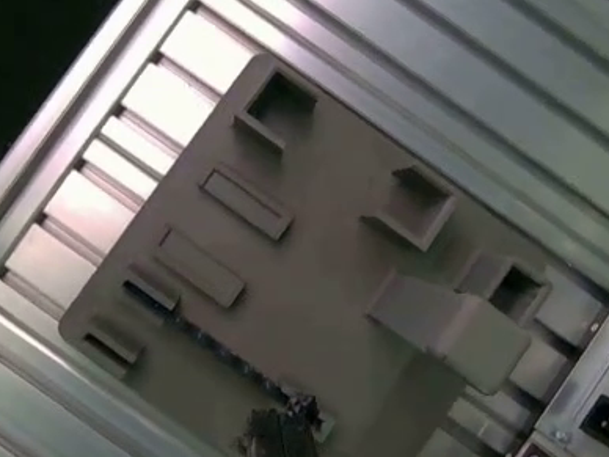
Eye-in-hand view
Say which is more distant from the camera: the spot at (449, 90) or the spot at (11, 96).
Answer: the spot at (11, 96)
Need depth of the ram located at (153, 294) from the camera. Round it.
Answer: 34 cm
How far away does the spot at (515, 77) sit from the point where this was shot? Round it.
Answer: 39 cm
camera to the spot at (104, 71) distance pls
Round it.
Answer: 36 cm
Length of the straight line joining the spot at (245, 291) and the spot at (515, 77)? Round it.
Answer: 21 cm
